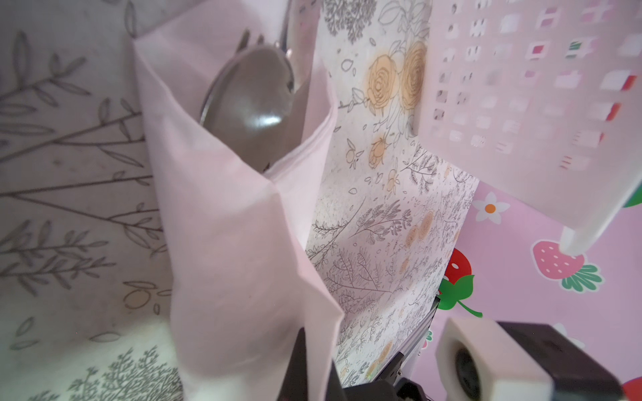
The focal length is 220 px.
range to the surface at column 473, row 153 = 14 centimetres
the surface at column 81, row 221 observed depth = 6 centimetres
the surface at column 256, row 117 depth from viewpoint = 8 centimetres
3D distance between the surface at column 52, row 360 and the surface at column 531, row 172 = 21 centimetres
